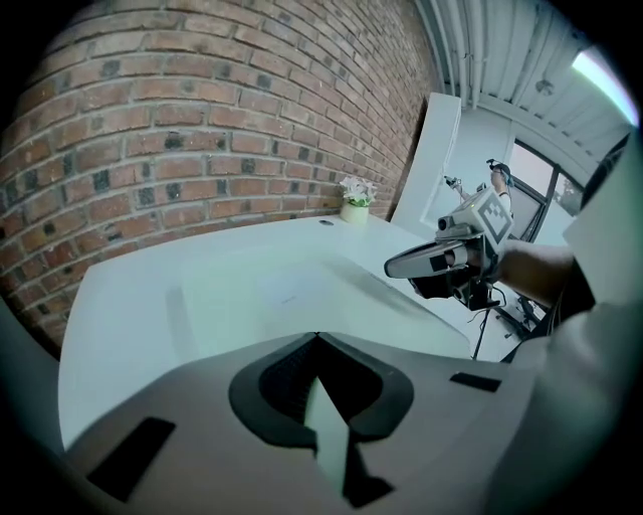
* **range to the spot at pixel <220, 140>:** 27.1 cm.
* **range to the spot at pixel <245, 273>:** 26.6 cm.
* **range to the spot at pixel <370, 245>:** 48.5 cm.
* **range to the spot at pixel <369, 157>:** 72.7 cm.
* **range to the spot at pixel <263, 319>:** 19.4 cm.
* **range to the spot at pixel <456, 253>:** 14.4 cm.
